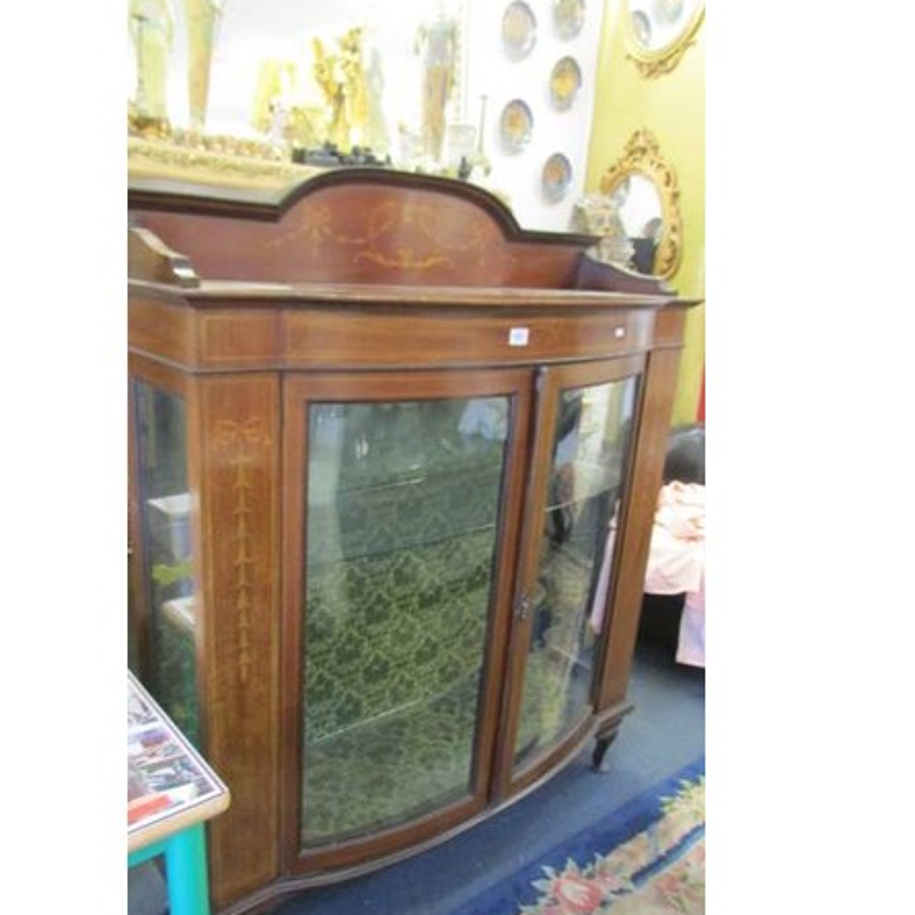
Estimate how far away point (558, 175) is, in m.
3.174
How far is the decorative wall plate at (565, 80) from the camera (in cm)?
307.6
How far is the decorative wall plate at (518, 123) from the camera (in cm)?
293.0
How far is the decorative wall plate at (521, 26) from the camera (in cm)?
279.7
